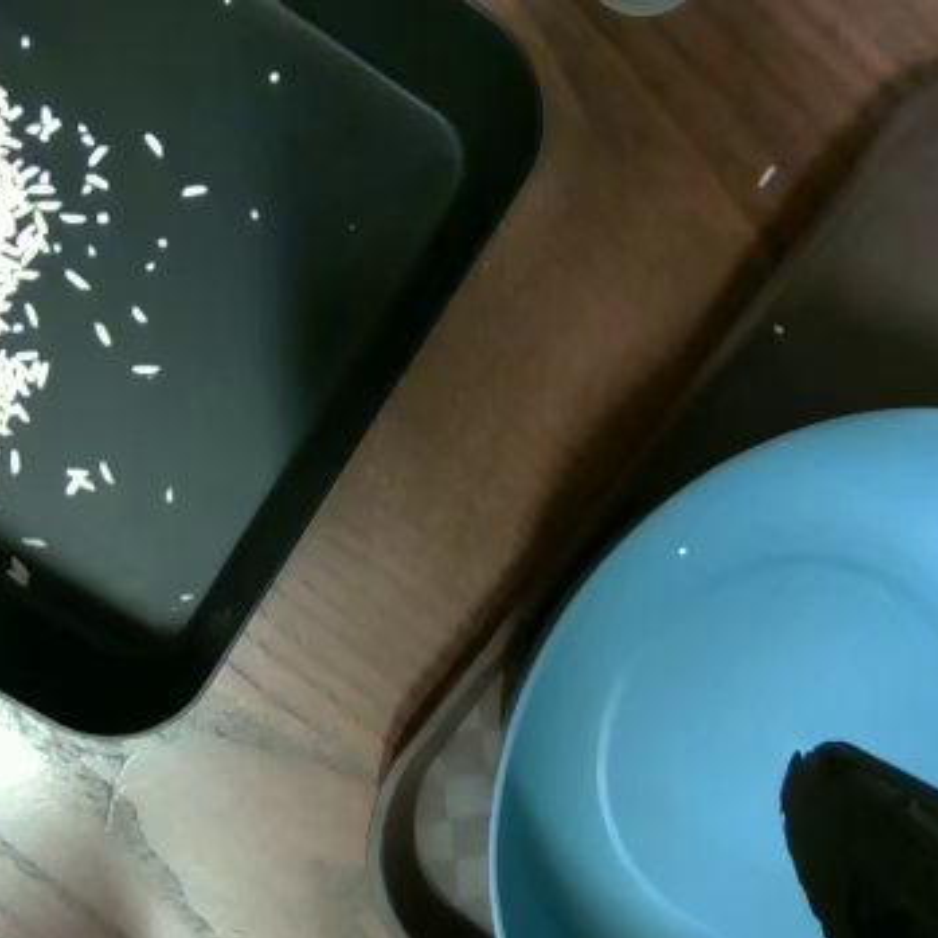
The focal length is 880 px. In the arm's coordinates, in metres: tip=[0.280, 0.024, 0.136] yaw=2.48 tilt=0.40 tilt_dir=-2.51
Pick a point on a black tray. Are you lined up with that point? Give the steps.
Black tray: at (372, 146)
Going straight down, the gripper lands at: (304, 570)
Offset right in the picture: about 0.017 m
Offset up in the picture: about 0.112 m
Picture right, in the arm's axes = (cos(yaw), sin(yaw)) = (cos(2.48), sin(2.48)) = (-0.789, 0.614)
Picture up, in the arm's axes = (-sin(yaw), cos(yaw)) = (-0.614, -0.789)
Move = offset right * picture right + offset up * picture up = 0.017 * (-0.789, 0.614) + 0.112 * (-0.614, -0.789) = (-0.082, -0.078) m
Target = tip + move = (0.280, 0.024) + (-0.082, -0.078) = (0.198, -0.054) m
Length of the move = sqrt((-0.082)^2 + (-0.078)^2) = 0.113 m
Lined up (within 0.02 m)? 0.113 >= 0.02, so no
